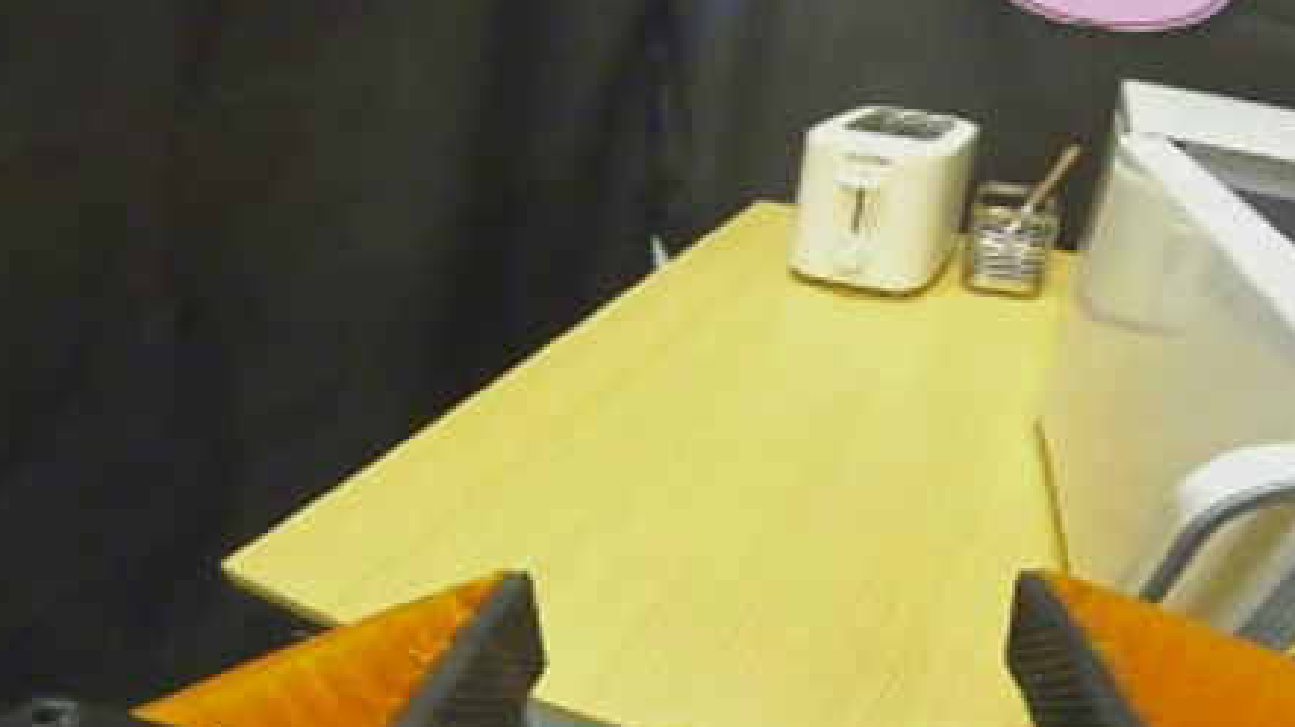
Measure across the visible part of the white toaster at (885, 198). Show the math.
Physical span ≈ 14.1 cm
Edge pixels: (798, 184), (961, 211)
Span in pixels = √((961 − 798)² + (211 − 184)²) = 165 px
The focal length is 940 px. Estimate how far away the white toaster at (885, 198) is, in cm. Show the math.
Distance from the camera = focal length × physical span / span in pixels = 940 × 14.1 / 165 = 80.3 cm
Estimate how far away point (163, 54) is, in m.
0.509
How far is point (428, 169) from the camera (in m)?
0.768
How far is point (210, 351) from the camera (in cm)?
60.4
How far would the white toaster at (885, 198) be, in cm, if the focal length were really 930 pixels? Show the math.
Distance from the camera = focal length × physical span / span in pixels = 930 × 14.1 / 165 = 79.5 cm
